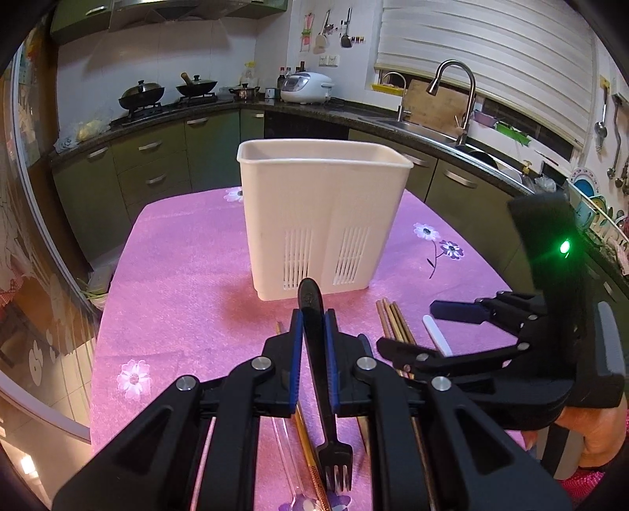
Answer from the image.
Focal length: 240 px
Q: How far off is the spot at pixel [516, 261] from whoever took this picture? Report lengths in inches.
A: About 24.9 in
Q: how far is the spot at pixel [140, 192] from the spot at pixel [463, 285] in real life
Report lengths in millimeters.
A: About 1578 mm
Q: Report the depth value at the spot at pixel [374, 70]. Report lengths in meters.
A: About 1.204 m
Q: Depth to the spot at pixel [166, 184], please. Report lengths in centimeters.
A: About 126.4 cm
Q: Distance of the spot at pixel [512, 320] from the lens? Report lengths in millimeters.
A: About 124 mm
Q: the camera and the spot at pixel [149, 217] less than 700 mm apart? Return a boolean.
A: True
